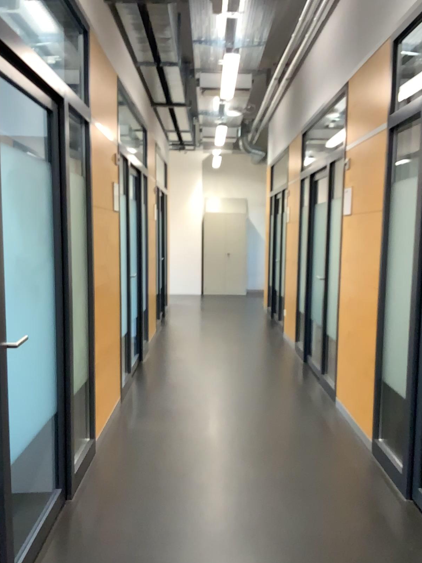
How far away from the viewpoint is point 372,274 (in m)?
3.82

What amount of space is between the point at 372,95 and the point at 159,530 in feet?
9.76

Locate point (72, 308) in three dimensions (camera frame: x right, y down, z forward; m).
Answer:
(-0.82, 0.16, 3.34)

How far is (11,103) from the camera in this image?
3.42 metres

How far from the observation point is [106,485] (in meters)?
3.12

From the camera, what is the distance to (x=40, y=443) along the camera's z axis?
3.08m

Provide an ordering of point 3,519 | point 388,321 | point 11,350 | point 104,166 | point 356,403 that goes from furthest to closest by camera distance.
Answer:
point 356,403
point 104,166
point 388,321
point 11,350
point 3,519

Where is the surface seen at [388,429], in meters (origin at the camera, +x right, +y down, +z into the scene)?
(1.05, 0.88, 3.27)

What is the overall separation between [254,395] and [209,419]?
0.74m

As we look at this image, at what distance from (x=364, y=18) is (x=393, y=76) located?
0.73 metres

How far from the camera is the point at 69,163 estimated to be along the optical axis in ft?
11.3

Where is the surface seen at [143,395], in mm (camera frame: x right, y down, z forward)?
(-577, 976, 4809)

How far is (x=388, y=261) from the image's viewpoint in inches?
137

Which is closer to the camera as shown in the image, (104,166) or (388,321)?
(388,321)

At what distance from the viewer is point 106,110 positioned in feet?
13.7

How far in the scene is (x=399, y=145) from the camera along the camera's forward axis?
3851mm

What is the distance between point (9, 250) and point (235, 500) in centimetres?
175

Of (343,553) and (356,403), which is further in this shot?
(356,403)

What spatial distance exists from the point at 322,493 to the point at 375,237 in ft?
5.60

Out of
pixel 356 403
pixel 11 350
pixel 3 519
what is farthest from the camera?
pixel 356 403

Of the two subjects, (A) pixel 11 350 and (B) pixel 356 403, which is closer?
(A) pixel 11 350

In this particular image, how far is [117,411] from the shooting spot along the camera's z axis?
14.3 feet

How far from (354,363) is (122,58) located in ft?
9.66
